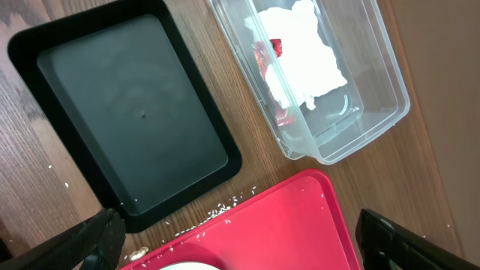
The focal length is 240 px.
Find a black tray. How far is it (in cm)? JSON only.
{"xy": [103, 63], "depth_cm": 32.8}
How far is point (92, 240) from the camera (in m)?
0.08
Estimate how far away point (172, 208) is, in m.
0.36
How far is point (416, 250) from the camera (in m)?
0.06
